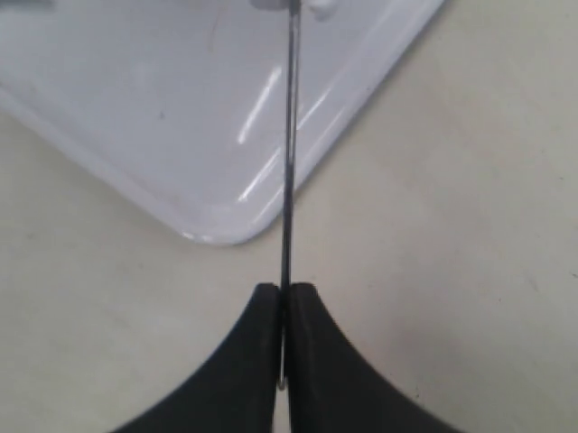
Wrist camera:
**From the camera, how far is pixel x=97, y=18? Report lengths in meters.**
0.190 m

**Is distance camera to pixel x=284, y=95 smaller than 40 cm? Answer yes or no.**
yes

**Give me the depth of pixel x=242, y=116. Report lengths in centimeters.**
21.1 cm

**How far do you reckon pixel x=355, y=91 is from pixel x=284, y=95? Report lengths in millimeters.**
34 mm

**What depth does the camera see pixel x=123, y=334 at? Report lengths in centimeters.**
22.0 cm

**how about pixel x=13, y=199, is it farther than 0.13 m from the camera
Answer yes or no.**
yes

